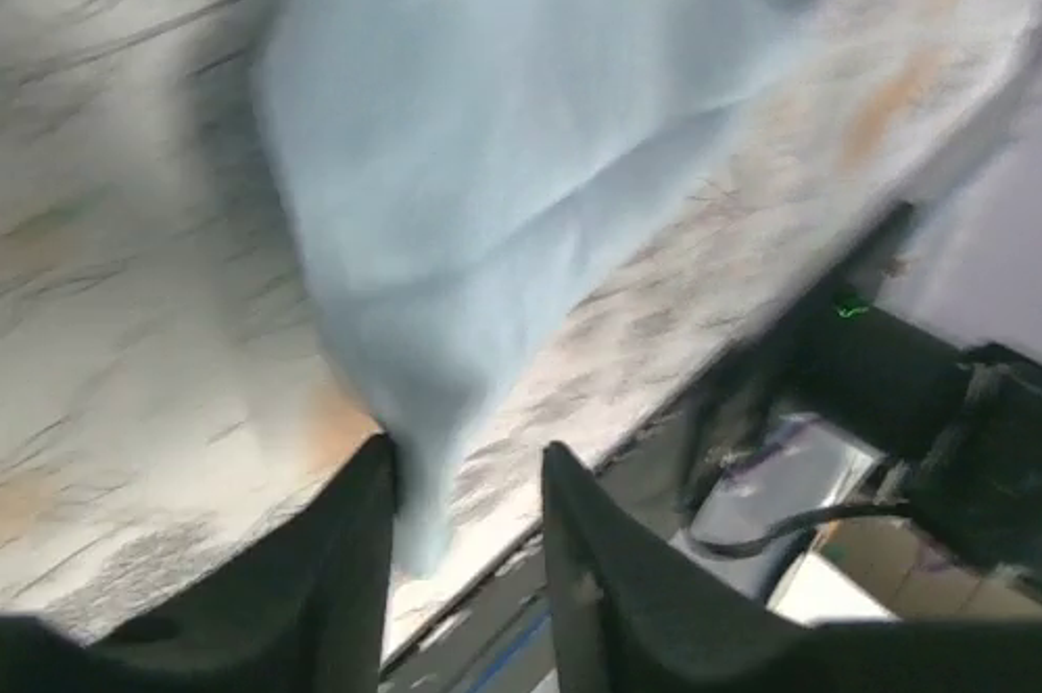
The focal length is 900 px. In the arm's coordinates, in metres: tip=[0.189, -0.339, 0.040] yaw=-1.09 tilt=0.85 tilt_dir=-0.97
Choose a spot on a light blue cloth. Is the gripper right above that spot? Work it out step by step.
Light blue cloth: at (535, 28)
Where the gripper would land: (350, 367)
Gap right in the image: about 0.052 m
Gap up in the image: about 0.046 m
Image right, in the arm's axes = (cos(yaw), sin(yaw)) = (cos(-1.09), sin(-1.09)) = (0.462, -0.887)
Image up, in the arm's axes = (-sin(yaw), cos(yaw)) = (0.887, 0.462)
Move = gap right * image right + gap up * image up = 0.052 * (0.462, -0.887) + 0.046 * (0.887, 0.462) = (0.065, -0.025) m
New position = tip + move = (0.189, -0.339) + (0.065, -0.025) = (0.254, -0.364) m
Distance to move = sqrt(0.065^2 + (-0.025)^2) = 0.070 m
Lined up (within 0.02 m)? 0.070 >= 0.02, so no
